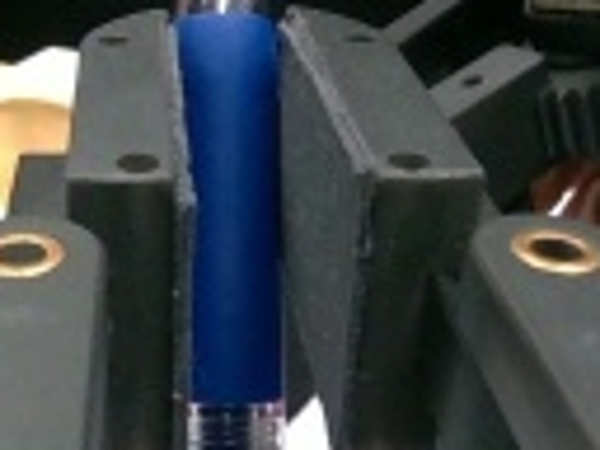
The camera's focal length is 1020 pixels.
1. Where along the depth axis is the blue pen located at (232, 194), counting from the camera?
102 mm
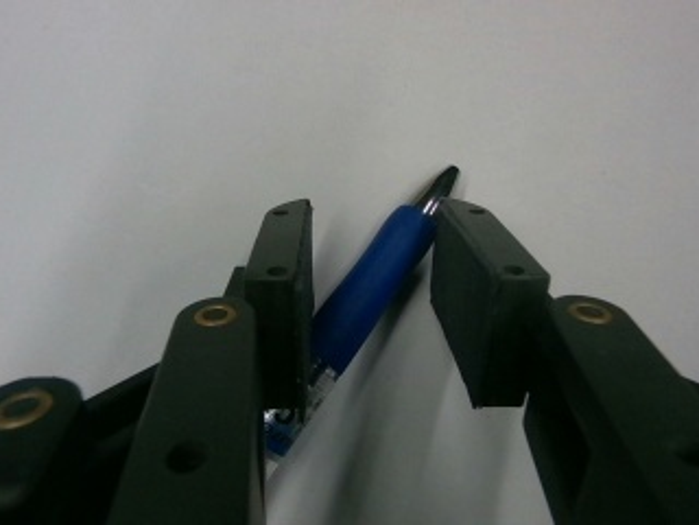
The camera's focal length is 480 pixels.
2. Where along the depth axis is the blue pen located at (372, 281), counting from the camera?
96 mm
